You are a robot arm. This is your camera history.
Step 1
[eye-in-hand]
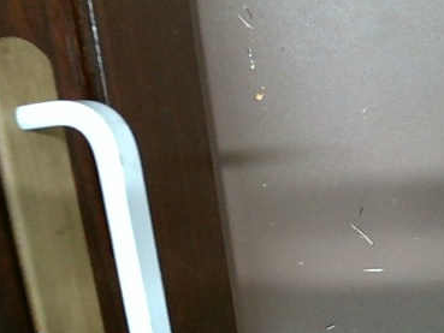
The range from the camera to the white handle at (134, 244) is one hundred thirty-four millimetres.
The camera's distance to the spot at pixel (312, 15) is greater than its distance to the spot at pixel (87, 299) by one hundred two millimetres.
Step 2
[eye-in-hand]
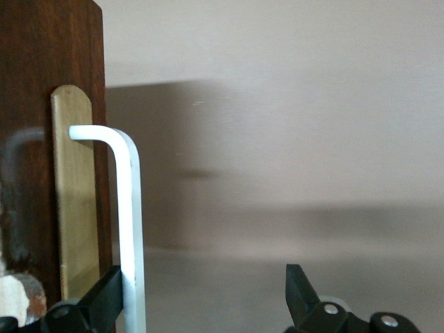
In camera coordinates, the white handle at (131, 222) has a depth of one hundred thirty-four millimetres.
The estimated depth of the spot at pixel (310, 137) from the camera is two hundred fifty-seven millimetres.
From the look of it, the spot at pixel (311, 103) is two hundred fifty-five millimetres from the camera.
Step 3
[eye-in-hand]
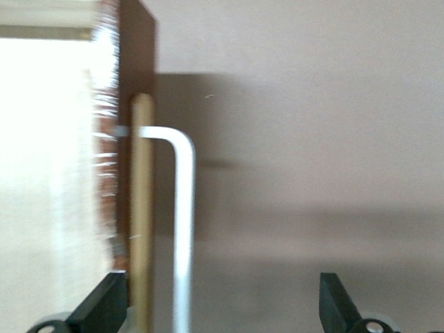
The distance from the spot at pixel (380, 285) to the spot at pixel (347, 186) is one hundred thirteen millimetres.
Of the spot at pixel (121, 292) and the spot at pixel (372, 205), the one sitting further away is the spot at pixel (372, 205).
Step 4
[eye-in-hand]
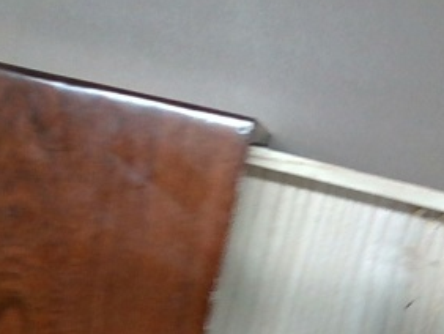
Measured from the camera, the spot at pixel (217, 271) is three hundred three millimetres away.
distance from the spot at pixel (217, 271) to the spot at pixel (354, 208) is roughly one hundred nineteen millimetres
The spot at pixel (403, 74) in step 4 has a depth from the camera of four hundred ninety-four millimetres.
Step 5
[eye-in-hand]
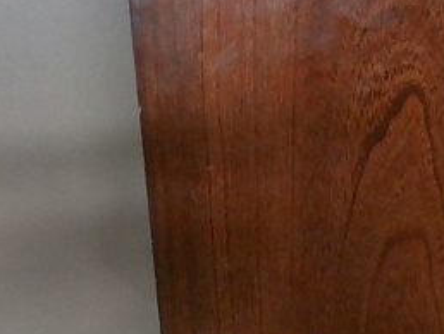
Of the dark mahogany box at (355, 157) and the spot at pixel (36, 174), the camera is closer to the dark mahogany box at (355, 157).
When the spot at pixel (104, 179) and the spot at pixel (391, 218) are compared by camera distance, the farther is the spot at pixel (104, 179).
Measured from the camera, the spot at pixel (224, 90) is three hundred seventy-nine millimetres away.
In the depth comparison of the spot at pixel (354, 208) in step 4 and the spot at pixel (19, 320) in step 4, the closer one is the spot at pixel (19, 320) in step 4.
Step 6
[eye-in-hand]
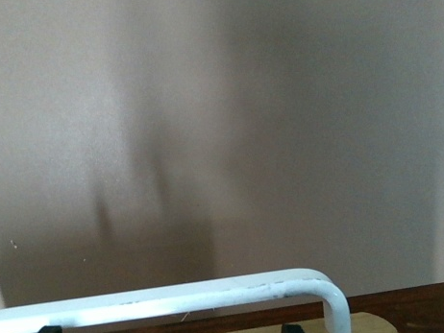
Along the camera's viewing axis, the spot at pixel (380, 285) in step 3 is three hundred forty-one millimetres out.
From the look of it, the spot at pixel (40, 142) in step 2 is one hundred thirty-five millimetres from the camera.
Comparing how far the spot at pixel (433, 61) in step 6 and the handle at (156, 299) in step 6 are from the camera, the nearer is the handle at (156, 299) in step 6.
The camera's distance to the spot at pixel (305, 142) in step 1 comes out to two hundred seventy-four millimetres.
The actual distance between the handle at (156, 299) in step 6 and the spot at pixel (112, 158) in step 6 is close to one hundred fifty-one millimetres.
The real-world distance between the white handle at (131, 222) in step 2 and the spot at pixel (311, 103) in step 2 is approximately one hundred ninety-nine millimetres.
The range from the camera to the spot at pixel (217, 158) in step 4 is three hundred one millimetres.
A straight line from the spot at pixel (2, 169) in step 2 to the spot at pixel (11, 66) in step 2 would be forty-eight millimetres long.
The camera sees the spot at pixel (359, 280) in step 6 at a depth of three hundred fourteen millimetres.
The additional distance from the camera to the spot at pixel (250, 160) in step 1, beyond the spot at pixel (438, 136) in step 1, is thirty-eight millimetres.
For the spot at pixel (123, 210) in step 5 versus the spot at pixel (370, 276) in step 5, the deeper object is the spot at pixel (123, 210) in step 5.
